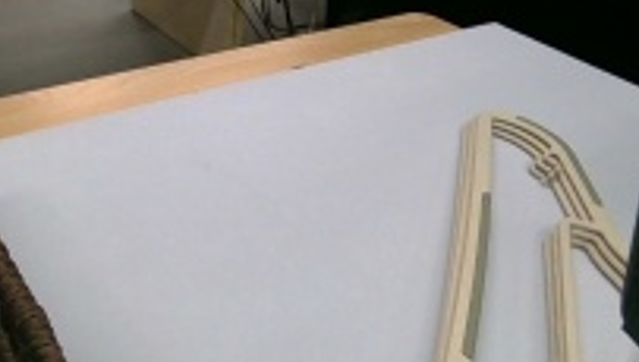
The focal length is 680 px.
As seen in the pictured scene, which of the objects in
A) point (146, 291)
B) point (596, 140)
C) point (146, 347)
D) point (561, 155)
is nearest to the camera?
point (146, 347)

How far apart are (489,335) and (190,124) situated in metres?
0.259

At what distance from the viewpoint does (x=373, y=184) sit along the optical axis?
475 millimetres

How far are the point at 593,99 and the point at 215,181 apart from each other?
37.9 centimetres

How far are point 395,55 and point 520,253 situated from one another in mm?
291

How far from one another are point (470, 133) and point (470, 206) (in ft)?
0.337

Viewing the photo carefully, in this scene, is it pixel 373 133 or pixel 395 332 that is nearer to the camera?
pixel 395 332

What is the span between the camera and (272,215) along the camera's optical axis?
1.402ft

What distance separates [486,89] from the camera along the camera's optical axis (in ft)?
2.071

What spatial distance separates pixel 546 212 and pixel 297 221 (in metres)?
0.173

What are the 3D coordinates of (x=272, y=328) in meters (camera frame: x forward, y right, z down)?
(0.348, -0.025, 0.075)

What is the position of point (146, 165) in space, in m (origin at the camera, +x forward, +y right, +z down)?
(0.451, -0.117, -0.011)

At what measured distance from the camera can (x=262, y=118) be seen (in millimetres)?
528

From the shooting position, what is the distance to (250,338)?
340mm

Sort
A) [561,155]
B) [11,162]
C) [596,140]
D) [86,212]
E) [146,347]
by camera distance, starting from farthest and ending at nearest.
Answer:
[596,140], [561,155], [11,162], [86,212], [146,347]

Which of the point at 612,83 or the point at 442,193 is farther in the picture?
the point at 612,83

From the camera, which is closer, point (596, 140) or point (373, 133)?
point (373, 133)

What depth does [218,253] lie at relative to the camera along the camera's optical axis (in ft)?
1.275

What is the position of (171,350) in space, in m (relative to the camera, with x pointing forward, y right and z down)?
(0.323, -0.071, 0.081)

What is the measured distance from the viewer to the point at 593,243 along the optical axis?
1.474 ft

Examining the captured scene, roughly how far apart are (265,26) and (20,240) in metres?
1.734

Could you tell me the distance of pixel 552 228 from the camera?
0.461 metres

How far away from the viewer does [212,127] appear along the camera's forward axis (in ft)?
1.654
